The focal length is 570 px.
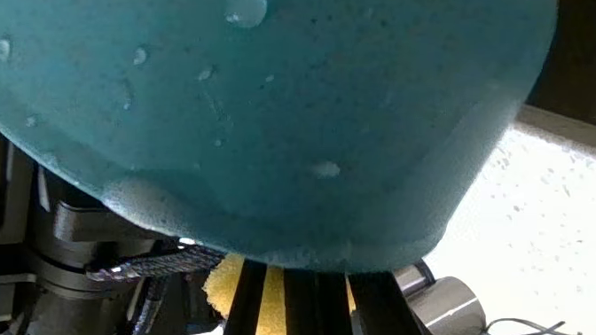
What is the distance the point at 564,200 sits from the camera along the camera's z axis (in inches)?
10.56

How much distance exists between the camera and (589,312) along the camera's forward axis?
27.6 centimetres

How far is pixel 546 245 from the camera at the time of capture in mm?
287

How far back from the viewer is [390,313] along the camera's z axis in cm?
9.5

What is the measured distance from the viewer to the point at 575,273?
0.277m

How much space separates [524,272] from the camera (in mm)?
307

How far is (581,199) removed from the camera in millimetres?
260
